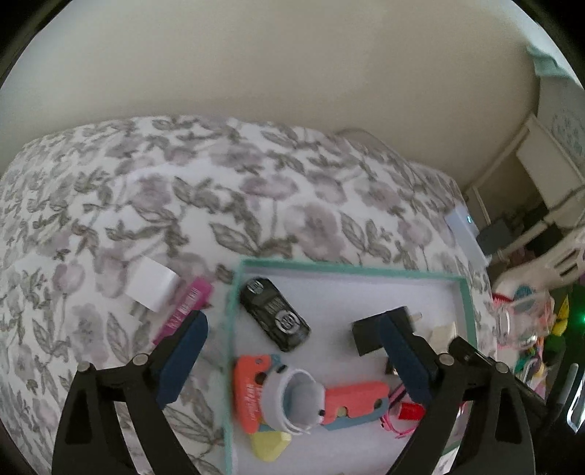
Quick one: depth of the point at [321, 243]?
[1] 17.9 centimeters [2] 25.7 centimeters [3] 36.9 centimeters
2
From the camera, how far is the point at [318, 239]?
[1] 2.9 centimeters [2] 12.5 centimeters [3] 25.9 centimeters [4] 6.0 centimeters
3
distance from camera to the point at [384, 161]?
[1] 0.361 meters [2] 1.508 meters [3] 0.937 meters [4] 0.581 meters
1
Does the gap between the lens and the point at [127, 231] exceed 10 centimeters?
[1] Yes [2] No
1
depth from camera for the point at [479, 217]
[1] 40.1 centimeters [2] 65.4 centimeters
1
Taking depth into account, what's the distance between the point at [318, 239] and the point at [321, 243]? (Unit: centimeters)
0.6 centimeters
